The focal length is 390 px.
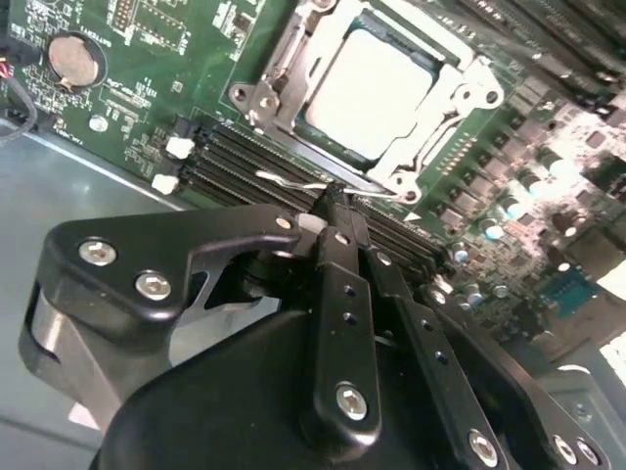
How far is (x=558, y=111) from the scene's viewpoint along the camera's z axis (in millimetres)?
168

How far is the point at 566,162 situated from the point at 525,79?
42 millimetres

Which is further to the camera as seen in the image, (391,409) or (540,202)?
(540,202)

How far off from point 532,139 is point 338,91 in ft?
0.286

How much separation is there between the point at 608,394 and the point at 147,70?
255 mm

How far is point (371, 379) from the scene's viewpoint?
69 millimetres

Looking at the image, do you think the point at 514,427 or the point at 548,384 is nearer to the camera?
the point at 514,427

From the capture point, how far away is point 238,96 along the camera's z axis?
0.565 feet

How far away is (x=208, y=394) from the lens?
60 millimetres

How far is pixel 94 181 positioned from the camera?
0.179m

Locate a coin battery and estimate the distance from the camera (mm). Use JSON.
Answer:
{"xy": [77, 58], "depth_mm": 160}

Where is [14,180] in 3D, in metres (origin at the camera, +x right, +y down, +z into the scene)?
(-0.120, -0.021, 0.155)

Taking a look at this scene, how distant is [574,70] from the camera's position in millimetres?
156

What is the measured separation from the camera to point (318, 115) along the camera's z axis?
166 mm

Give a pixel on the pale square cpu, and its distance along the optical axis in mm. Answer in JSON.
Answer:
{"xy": [367, 87], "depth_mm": 159}

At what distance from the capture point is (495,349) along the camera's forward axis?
0.342 ft

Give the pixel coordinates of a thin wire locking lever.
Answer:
[269,176]

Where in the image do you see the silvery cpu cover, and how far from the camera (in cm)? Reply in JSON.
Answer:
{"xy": [276, 68], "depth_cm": 15.9}

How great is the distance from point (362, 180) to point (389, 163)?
0.017m

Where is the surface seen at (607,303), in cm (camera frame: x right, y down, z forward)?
(15.2, 3.6, 19.6)

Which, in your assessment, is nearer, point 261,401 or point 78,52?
point 261,401
